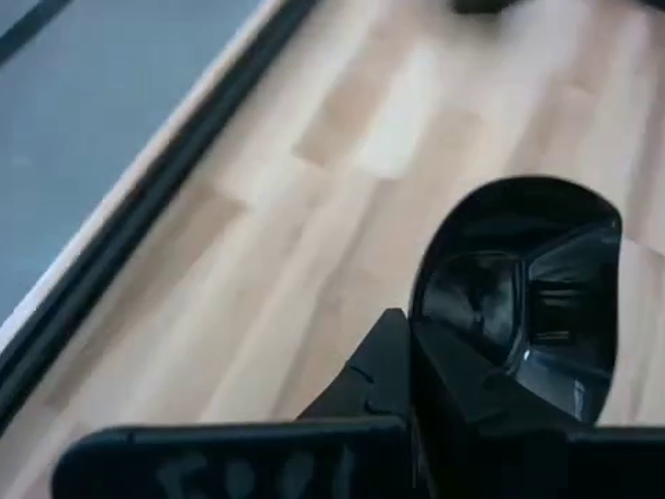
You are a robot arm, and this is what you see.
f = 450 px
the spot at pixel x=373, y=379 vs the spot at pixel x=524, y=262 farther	The spot at pixel x=524, y=262.
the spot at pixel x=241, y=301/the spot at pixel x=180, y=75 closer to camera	The spot at pixel x=241, y=301.
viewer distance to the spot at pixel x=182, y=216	327 millimeters.
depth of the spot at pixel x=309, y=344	299 millimeters.
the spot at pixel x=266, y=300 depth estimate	309 millimeters.
